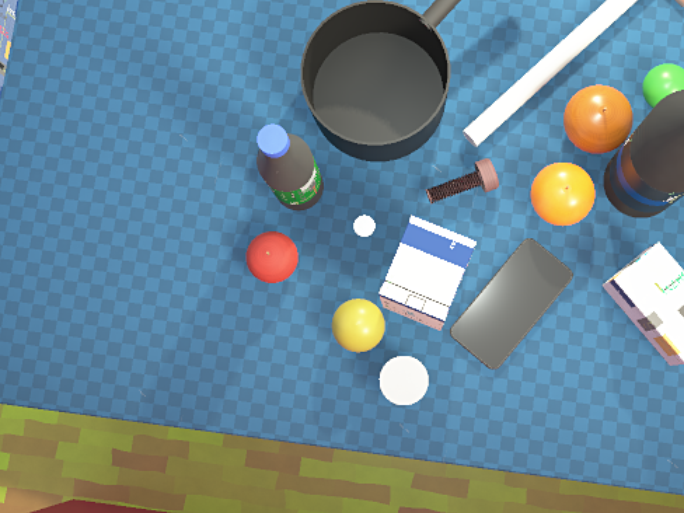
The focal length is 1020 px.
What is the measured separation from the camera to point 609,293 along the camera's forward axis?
1.19 meters

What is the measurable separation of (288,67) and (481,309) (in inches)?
14.87

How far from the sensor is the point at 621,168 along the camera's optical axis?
1103 millimetres

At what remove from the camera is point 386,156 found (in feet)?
3.94

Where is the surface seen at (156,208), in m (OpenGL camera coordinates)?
(-0.224, 0.058, -1.245)

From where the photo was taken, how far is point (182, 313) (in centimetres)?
122.5

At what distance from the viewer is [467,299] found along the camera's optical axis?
1203 mm

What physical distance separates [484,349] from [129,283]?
0.43m

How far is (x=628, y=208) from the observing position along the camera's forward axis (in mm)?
1169

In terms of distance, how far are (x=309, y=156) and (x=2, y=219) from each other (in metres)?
0.41

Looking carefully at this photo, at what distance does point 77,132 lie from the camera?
1.26m

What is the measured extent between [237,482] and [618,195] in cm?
94.0

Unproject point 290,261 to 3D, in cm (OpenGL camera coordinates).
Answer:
(-5.9, -0.6, -118.0)

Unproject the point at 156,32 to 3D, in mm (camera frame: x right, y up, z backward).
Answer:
(-230, 277, -1275)

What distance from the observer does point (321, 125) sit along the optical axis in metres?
1.16

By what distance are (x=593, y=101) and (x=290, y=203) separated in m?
0.37

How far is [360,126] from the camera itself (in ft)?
4.06
